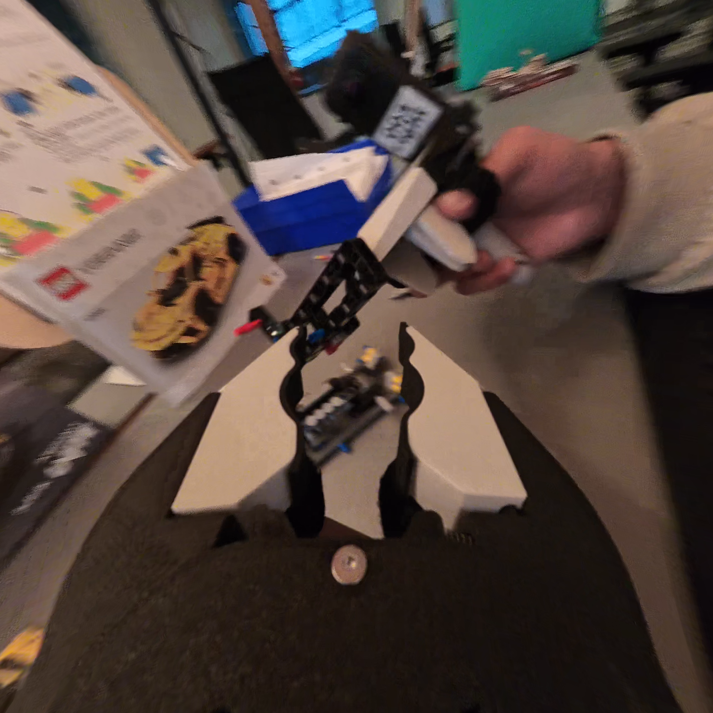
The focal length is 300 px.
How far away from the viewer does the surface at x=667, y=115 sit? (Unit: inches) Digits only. 7.8
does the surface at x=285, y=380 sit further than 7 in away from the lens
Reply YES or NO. NO
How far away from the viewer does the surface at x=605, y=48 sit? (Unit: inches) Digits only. 36.9
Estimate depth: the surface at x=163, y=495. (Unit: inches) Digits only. 2.5
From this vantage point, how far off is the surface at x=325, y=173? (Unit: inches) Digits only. 24.0
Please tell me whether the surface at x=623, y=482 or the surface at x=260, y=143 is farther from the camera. surface at x=260, y=143
